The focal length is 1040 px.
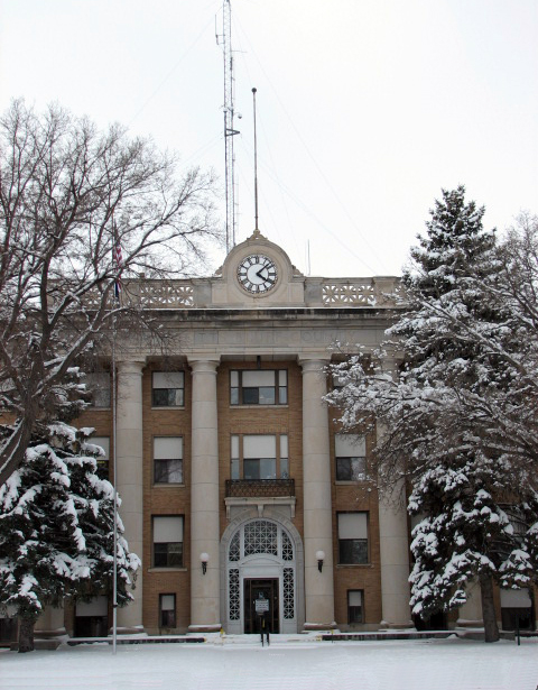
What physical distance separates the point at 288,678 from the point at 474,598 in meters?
15.9

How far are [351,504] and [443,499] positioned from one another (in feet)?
25.5

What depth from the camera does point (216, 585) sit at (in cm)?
3891

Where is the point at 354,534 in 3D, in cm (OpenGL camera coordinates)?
(336, -743, -4081)

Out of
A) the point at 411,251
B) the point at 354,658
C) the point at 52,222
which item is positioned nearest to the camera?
the point at 52,222

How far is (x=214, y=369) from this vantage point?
135 feet

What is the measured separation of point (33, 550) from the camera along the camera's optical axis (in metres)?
31.7

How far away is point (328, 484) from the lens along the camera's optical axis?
4003 cm

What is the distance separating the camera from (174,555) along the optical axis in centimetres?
4041

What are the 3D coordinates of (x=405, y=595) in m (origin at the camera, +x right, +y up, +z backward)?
(5.06, -9.30, -38.72)

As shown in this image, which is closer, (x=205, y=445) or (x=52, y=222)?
(x=52, y=222)

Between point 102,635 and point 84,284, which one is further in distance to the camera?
point 102,635

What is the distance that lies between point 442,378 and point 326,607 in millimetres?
12501

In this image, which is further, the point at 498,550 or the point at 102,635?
the point at 102,635

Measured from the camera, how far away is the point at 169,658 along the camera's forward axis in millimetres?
28969

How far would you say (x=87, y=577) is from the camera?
106ft

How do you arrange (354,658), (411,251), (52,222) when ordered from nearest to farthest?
(52,222) → (354,658) → (411,251)

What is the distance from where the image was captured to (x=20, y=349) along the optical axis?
2556cm

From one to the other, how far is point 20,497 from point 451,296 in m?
14.5

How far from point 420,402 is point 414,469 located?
22.3 feet

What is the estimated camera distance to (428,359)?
3350cm

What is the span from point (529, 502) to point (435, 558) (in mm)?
3511

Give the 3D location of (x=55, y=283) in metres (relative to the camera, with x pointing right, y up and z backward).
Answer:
(-5.34, 1.54, -26.02)
